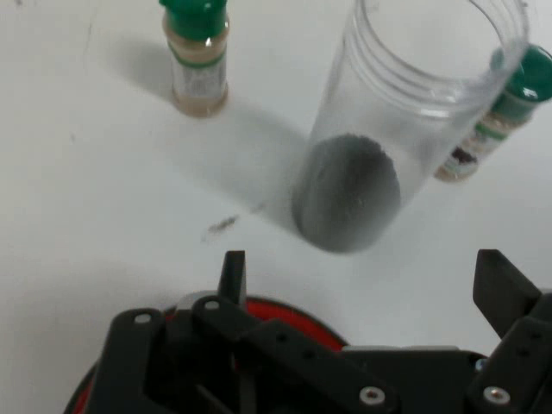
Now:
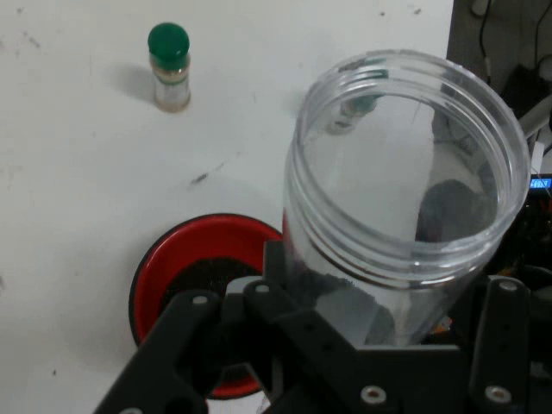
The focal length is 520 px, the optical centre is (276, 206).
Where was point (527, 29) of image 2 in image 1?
out of view
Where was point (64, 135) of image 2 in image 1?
[27, 135]
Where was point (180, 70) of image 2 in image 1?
[210, 41]
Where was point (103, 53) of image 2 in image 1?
[108, 24]
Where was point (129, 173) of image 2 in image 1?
[116, 204]
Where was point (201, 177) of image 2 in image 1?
[226, 222]
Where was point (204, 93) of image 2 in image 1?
[250, 93]
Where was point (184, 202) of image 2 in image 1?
[194, 258]
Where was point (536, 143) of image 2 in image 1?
out of view
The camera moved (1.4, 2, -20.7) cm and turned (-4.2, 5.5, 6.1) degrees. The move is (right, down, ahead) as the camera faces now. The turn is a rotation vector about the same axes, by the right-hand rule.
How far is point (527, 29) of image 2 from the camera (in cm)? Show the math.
In image 1: out of view, so can't triangulate
Depth: about 132.7 cm
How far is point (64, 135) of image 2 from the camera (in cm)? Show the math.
In image 1: (27, 135)
Lens distortion: small
Without the rotation = (27, 135) rotated by (4.2, -5.5, -6.1) degrees = (-50, 122)
Shift in x = -50 - 64 = -114 px
Pixels from centre = -50 - 276 = -326 px
Depth = (focal length * move right - pixels from centre * move ahead) / shift = (520 * 1.4 - (-326) * (-20.7)) / (-114) = (728 - 6748.2) / (-114) = -6020.2 / (-114) = 52.8 cm
